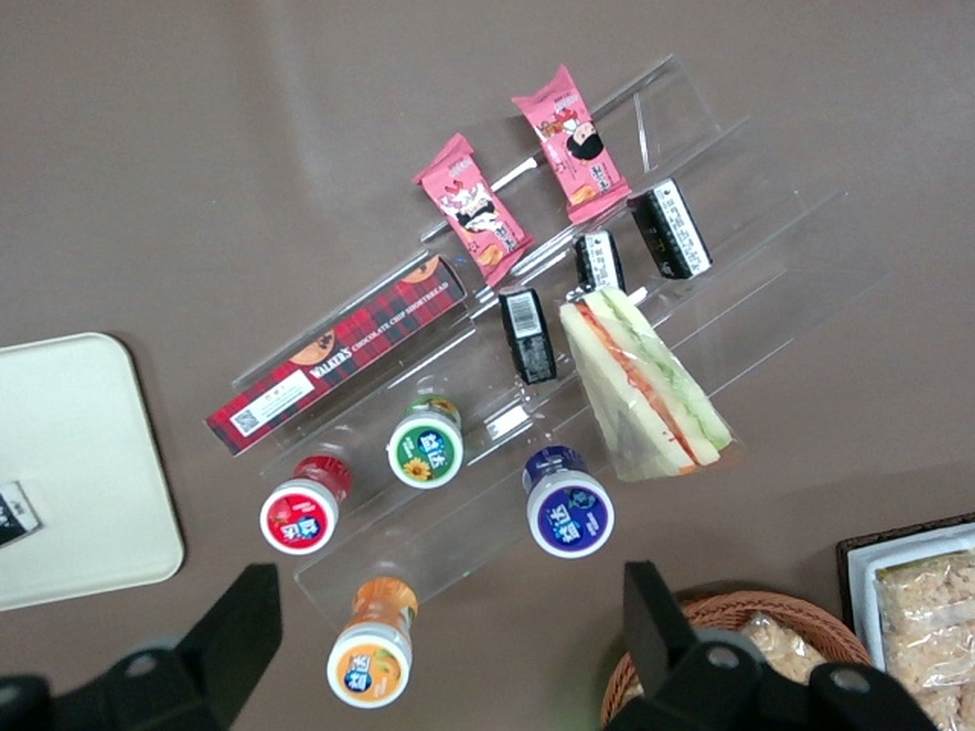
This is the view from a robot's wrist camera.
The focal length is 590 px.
gripper lateral delta to the sandwich at pixel (661, 425) (cm): 11.2 right
the sandwich at pixel (661, 425) ahead of fingertips along the gripper's pointing direction (cm): 20.6
forward reach from the jaw tips to the blue-lidded jar at pixel (570, 509) (cm): 21.3
the blue-lidded jar at pixel (570, 509) sideways distance from gripper (cm): 5.7 right
